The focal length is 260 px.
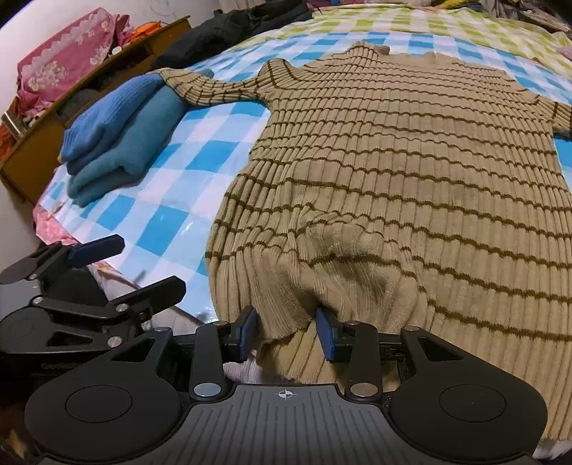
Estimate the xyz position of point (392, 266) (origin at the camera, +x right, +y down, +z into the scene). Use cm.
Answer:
(6.1, 1.1, 14.5)

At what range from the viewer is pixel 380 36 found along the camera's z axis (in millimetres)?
473

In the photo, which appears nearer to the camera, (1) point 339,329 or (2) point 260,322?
(1) point 339,329

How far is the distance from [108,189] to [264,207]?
293 millimetres

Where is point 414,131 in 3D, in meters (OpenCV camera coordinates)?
(0.131, -0.118, 0.232)

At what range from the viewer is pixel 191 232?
24.7cm

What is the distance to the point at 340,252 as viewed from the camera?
0.151 metres

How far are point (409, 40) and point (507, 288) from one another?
0.596 m

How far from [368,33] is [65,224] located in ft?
2.639

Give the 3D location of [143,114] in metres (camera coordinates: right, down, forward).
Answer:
(-0.225, -0.209, 0.339)

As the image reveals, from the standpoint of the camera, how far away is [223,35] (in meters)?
0.720

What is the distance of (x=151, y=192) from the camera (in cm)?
30.9

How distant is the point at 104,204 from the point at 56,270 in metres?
0.234

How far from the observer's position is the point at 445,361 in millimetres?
61

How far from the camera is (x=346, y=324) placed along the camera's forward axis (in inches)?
3.89

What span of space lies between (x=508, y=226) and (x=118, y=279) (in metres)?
0.350

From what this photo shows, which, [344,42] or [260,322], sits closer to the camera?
[260,322]

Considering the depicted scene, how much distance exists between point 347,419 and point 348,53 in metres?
0.499

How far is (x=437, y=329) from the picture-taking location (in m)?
0.136

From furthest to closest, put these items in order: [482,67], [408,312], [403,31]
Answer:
[403,31] > [482,67] > [408,312]

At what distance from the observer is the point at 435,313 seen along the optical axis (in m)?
0.143

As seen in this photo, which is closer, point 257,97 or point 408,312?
point 408,312

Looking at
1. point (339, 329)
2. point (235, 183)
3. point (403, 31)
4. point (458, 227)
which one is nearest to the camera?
point (339, 329)
